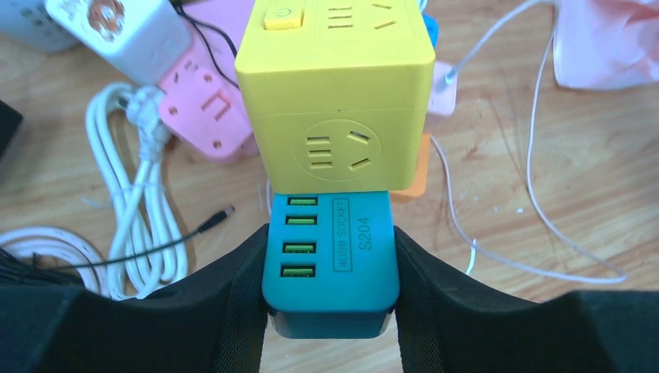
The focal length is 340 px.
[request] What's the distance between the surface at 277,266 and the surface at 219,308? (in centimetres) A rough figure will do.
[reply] Approximately 4 centimetres.
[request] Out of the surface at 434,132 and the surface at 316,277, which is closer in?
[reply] The surface at 316,277.
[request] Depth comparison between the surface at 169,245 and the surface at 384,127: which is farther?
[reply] The surface at 169,245.
